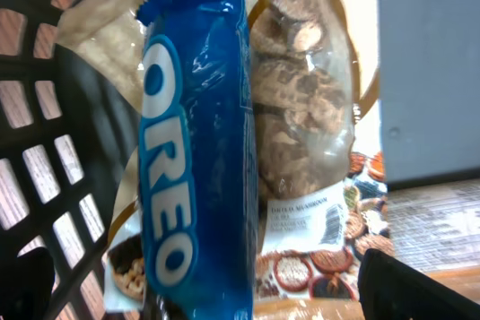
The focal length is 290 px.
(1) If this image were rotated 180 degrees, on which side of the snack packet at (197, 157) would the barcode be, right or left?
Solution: left
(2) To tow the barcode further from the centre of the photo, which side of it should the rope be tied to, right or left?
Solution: right
